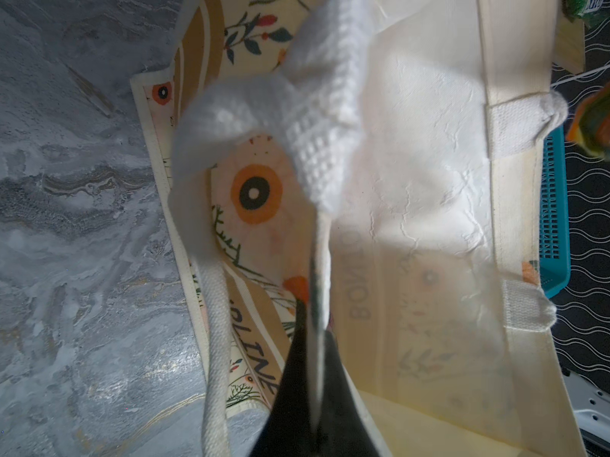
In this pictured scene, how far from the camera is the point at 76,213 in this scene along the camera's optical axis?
25.0 centimetres

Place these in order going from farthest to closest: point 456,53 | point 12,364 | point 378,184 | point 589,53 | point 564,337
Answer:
point 564,337 → point 589,53 → point 12,364 → point 378,184 → point 456,53

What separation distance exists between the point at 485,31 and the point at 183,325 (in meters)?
0.351

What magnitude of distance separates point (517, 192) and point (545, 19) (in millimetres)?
101

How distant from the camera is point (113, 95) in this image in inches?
10.12

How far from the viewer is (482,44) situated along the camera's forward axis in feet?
0.453

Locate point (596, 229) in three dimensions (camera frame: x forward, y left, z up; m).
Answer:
(0.525, -0.630, -0.001)

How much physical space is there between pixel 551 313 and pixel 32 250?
0.422 meters

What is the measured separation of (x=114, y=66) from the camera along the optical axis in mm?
257

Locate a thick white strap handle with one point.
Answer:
(313, 119)

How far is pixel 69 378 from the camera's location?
0.254 meters

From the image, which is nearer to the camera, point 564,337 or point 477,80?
point 477,80

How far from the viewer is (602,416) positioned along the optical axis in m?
0.388

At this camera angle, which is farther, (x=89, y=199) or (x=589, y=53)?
(x=589, y=53)

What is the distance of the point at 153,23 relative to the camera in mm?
269

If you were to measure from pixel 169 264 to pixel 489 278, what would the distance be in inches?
12.19

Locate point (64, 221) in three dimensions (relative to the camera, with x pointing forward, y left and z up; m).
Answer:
(0.247, 0.221, 0.007)

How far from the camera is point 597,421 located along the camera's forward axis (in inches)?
15.13
